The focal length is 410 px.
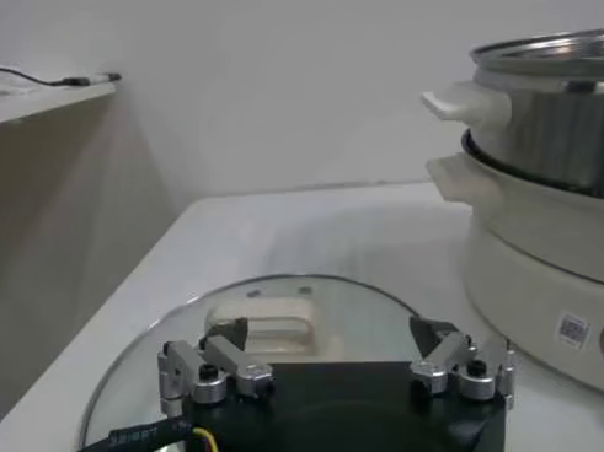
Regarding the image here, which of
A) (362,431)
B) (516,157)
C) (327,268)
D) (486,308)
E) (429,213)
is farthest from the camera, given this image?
(429,213)

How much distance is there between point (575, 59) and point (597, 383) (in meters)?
0.208

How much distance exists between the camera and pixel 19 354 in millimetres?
944

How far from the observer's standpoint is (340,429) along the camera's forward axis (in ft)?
0.441

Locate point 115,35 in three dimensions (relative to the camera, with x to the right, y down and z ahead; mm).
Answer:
(-287, -293, 626)

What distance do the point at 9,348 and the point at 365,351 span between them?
0.969 meters

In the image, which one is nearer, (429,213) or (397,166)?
(429,213)

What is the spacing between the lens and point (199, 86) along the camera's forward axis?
0.648 m

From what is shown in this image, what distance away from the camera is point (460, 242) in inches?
19.30

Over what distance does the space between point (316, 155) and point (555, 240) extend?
462 millimetres

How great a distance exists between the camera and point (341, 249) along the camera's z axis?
1.658 feet

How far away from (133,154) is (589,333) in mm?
685

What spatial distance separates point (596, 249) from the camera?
239mm

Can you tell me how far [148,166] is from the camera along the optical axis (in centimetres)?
71.5

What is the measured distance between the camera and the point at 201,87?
0.649 metres

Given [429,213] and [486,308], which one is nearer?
[486,308]

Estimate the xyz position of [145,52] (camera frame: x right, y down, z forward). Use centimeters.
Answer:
(-24.2, -27.0, 63.3)
